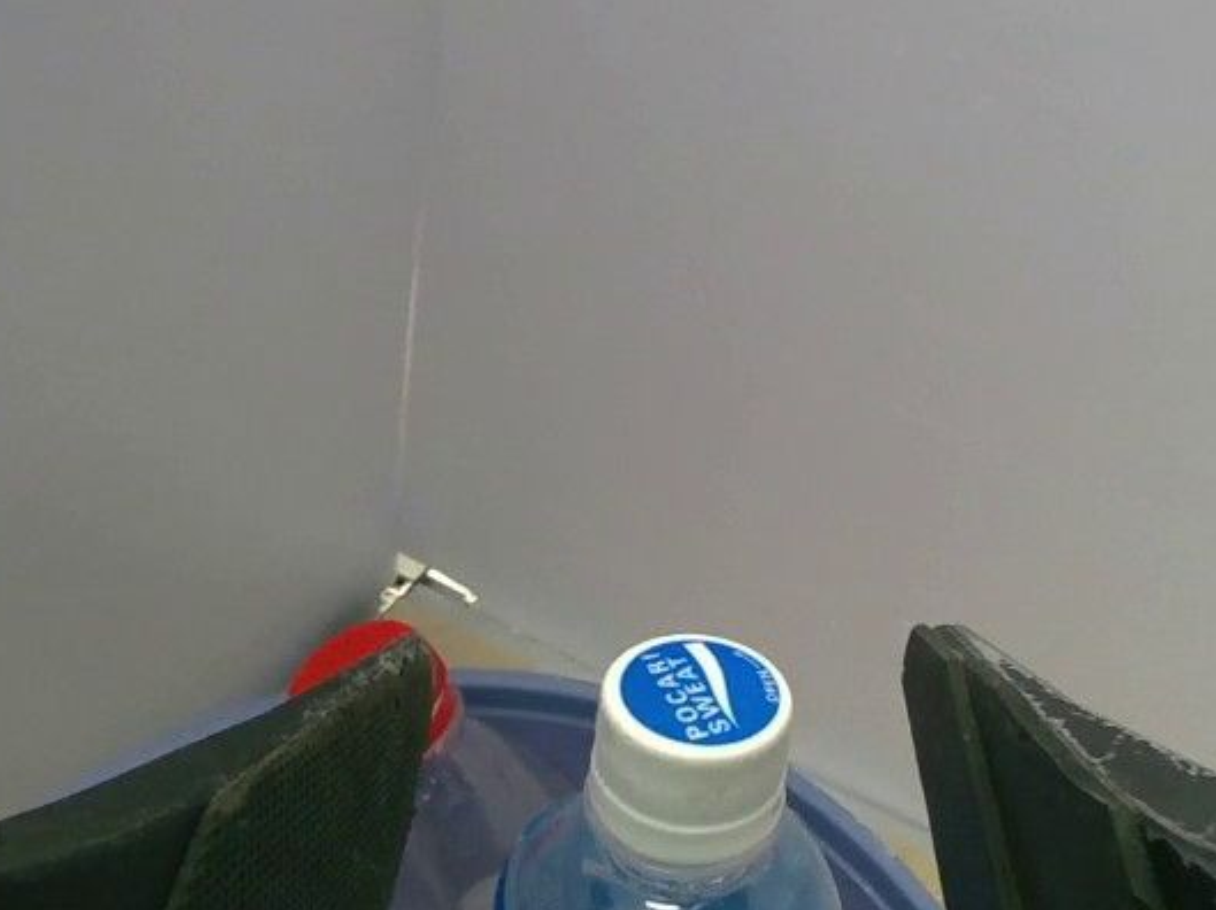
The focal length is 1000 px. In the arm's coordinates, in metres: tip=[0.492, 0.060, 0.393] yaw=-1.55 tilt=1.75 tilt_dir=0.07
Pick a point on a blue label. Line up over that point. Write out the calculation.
Blue label: at (699, 685)
Spot straight below the gripper: (676, 674)
Error right in the picture ≈ 0.004 m
Error up in the picture ≈ -0.001 m
Picture right, in the arm's axes = (cos(yaw), sin(yaw)) = (cos(-1.55), sin(-1.55)) = (0.021, -1.000)
Picture up, in the arm's axes = (-sin(yaw), cos(yaw)) = (1.000, 0.021)
Move = error right × picture right + error up × picture up = 0.004 × (0.021, -1.000) + (-0.001) × (1.000, 0.021) = (-0.001, -0.004) m
Goal = tip + move = (0.492, 0.060) + (-0.001, -0.004) = (0.491, 0.056) m
Length of the move = √((-0.001)² + (-0.004)²) = 0.004 m
Lined up before moving (within 0.02 m)? 0.004 < 0.02, so yes
